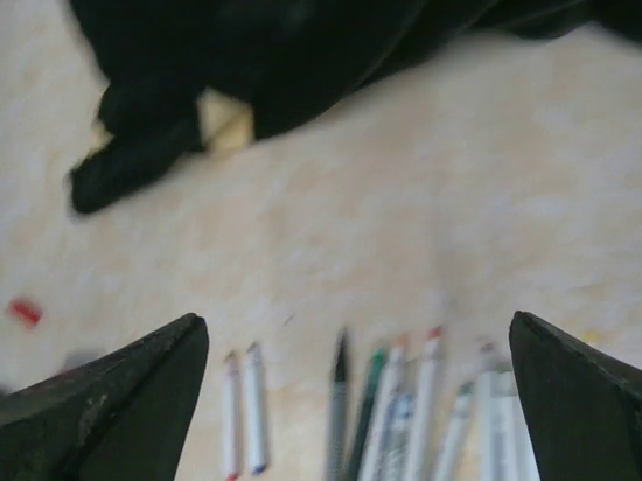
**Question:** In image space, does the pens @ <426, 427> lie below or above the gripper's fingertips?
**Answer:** below

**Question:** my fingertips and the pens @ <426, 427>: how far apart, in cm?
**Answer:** approx. 18.7 cm

